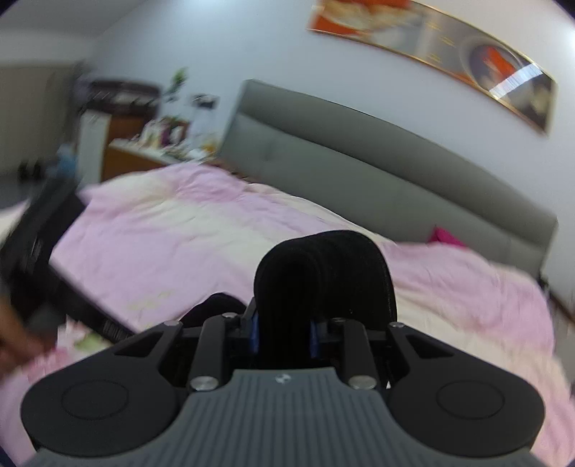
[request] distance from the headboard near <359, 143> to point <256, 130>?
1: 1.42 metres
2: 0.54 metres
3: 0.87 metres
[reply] 2
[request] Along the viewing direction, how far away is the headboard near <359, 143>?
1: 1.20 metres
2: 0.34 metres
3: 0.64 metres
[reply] 1
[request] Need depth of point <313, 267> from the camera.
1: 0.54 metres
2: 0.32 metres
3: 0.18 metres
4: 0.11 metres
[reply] 4
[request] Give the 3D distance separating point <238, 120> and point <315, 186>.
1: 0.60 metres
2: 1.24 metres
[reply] 1
